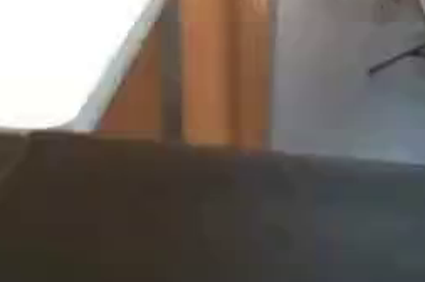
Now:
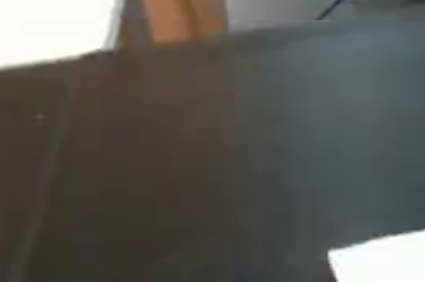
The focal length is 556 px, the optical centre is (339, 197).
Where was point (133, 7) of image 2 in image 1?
[169, 29]
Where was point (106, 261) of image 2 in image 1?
out of view
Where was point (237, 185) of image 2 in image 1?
out of view
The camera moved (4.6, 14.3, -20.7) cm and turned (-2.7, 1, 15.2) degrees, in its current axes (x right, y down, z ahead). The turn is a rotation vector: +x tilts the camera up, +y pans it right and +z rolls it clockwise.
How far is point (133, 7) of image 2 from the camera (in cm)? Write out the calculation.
In image 1: (169, 29)
Lens distortion: small
With the camera's turn undone = (169, 29) rotated by (2.7, -1, -15.2) degrees = (114, 52)
Disparity in y = 52 - 7 = 45 px
Pixels from centre = 52 - 197 = -145 px
Depth = (focal length * move down - pixels from centre * move ahead) / disparity = (556 * 14.3 - (-145) * (-20.7)) / 45 = (7950.8 - 3001.5) / 45 = 4949.3 / 45 = 110.0 cm
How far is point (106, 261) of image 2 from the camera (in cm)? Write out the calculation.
In image 1: out of view, so can't triangulate
Depth by eye ≈ 36.2 cm
